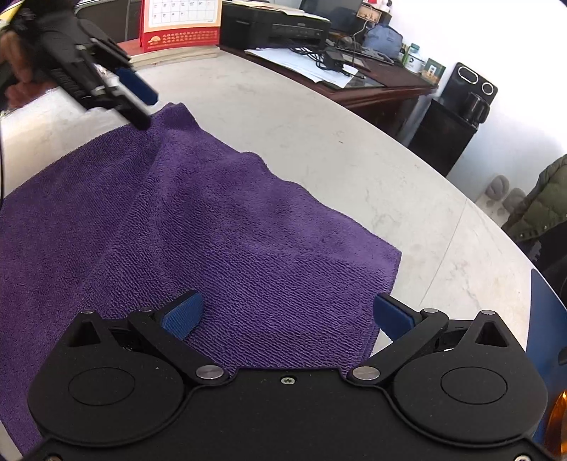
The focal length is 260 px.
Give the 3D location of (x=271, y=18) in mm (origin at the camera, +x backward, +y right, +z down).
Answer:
(-566, -41, -591)

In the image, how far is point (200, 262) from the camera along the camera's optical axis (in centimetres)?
16.4

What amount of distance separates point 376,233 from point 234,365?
0.539ft

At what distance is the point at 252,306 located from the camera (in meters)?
0.153

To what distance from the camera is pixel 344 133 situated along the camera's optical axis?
0.341m

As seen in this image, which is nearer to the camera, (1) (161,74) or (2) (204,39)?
(1) (161,74)

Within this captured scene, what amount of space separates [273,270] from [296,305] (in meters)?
0.028

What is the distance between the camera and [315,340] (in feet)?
0.486

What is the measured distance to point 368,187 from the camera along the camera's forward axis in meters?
0.272

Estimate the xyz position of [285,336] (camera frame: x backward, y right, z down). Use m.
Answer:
(-0.146, -0.001, 0.061)

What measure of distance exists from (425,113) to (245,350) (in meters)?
1.690

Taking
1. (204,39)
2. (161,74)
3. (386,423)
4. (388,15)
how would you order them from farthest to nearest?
(388,15) > (204,39) > (161,74) > (386,423)

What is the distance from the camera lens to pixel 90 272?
0.448ft

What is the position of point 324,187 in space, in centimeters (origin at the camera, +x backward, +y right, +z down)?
(-25.3, 3.6, -4.2)

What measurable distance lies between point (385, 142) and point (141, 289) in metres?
0.361

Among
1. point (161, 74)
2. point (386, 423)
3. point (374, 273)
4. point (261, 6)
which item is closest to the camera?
point (386, 423)

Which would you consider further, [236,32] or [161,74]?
[236,32]

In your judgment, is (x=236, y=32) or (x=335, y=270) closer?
(x=335, y=270)

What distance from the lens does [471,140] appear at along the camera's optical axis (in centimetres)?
130.8

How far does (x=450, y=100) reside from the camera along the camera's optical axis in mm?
1231

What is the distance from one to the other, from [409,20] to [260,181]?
72.38 inches

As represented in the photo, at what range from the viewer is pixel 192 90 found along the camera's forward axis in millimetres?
340

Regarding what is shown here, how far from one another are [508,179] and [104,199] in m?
1.894
